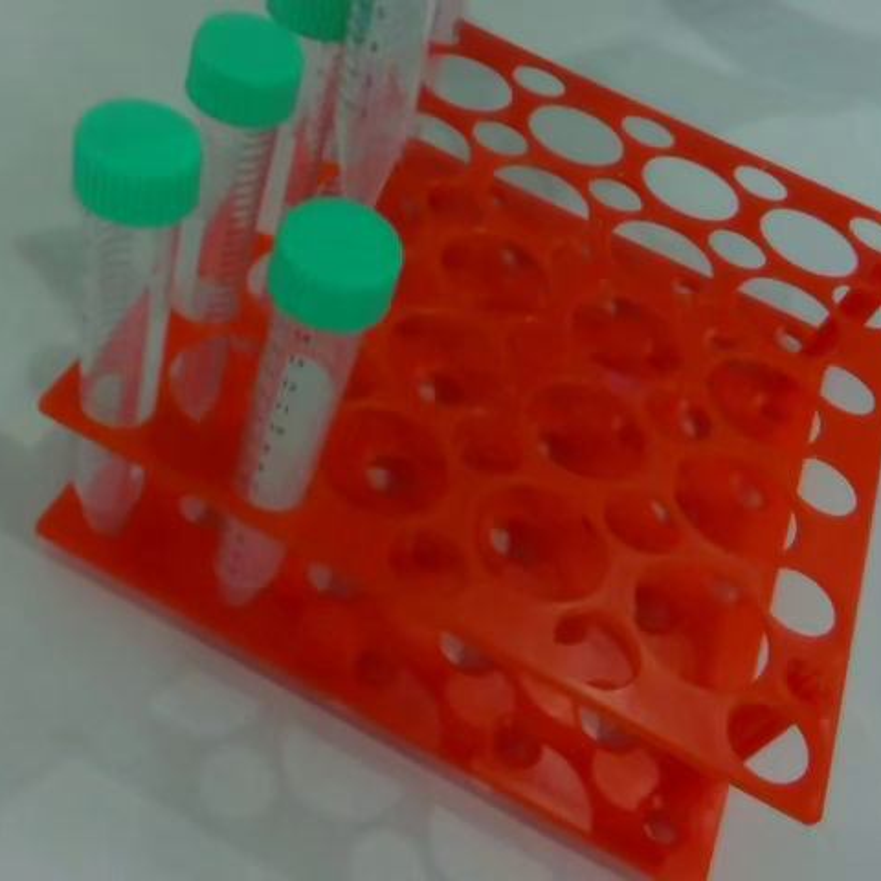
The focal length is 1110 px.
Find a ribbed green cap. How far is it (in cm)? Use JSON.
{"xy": [136, 147], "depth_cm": 16.9}
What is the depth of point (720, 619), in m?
0.26
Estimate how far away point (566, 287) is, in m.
0.27
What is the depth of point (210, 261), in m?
0.23
